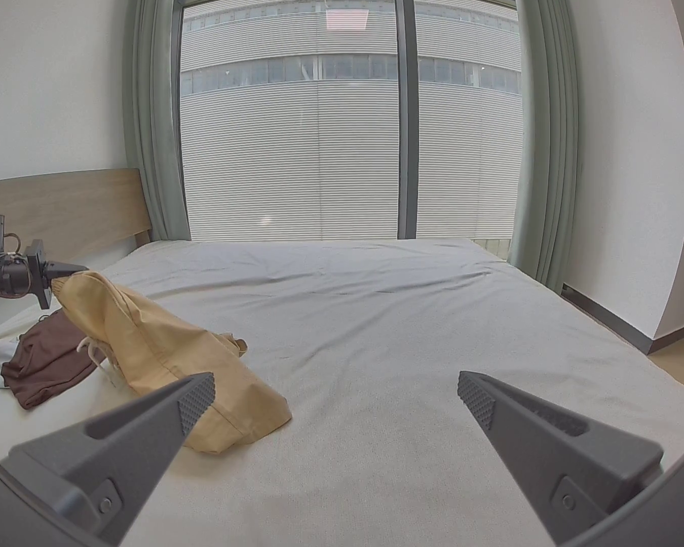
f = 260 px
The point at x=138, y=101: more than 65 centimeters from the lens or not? yes
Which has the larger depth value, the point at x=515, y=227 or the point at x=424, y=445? the point at x=515, y=227
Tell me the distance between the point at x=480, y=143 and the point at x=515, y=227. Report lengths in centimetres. 54 centimeters
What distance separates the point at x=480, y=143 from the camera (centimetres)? 132 centimeters
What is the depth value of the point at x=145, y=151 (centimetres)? 121 centimeters
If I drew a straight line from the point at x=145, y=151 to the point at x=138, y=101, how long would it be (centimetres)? 32 centimeters
